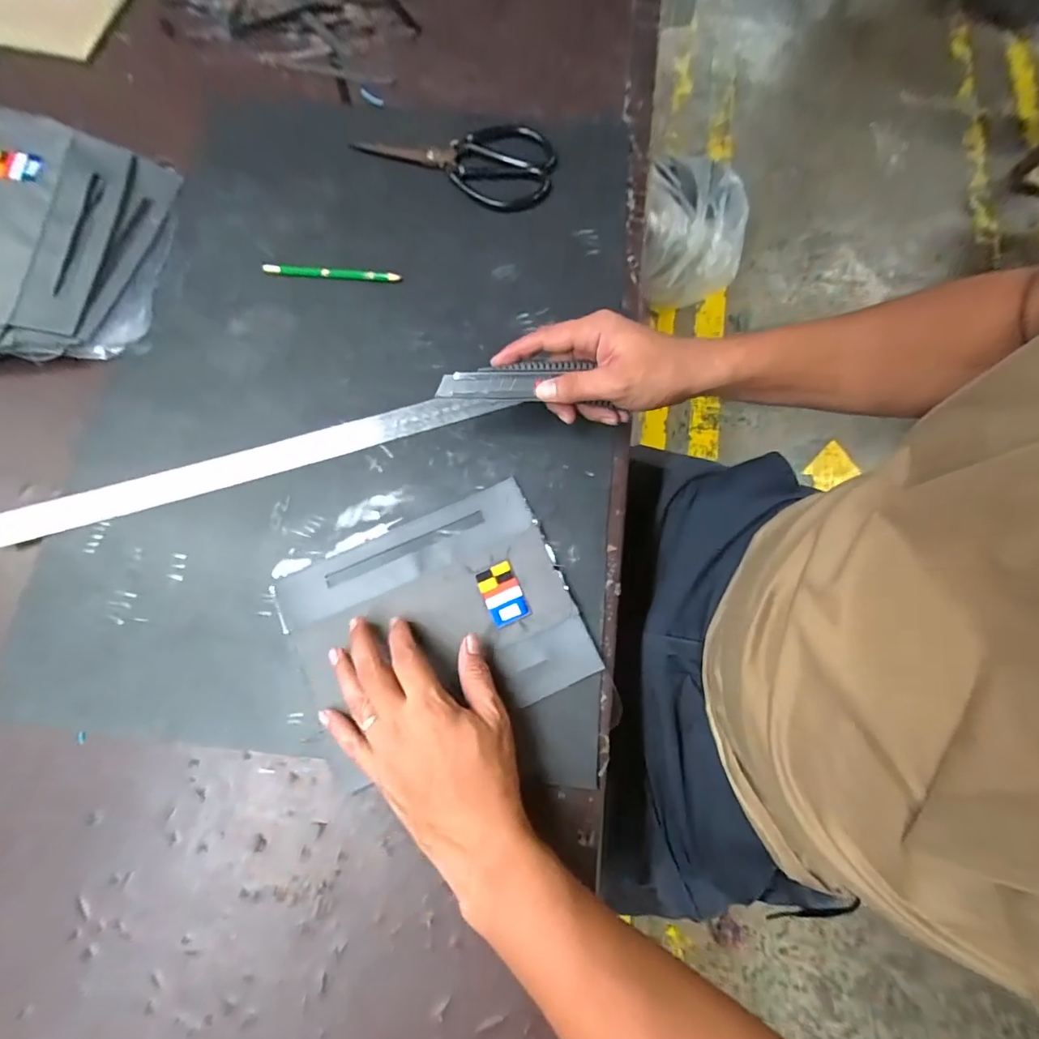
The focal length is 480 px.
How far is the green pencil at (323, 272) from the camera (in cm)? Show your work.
Edge pixels: (261, 269), (402, 278)
Actual size parallel to the image plane ≈ 14.1 cm
Size in pixels = √((402 − 261)² + (278 − 269)²) = 141 px
Distance = focal length × actual size / size in pixels = 480 × 14.1 / 141 = 48.0 cm
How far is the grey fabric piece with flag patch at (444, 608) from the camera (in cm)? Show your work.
Edge pixels: (464, 498), (593, 789)
Actual size parallel to the image plane ≈ 25.7 cm
Size in pixels = √((593 − 464)² + (789 − 498)²) = 318 px
Distance = focal length × actual size / size in pixels = 480 × 25.7 / 318 = 38.8 cm
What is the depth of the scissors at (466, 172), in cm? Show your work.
Edge pixels: (361, 152), (541, 133)
Actual size parallel to the image plane ≈ 19.6 cm
Size in pixels = √((541 − 361)² + (152 − 133)²) = 181 px
Distance = focal length × actual size / size in pixels = 480 × 19.6 / 181 = 52.0 cm
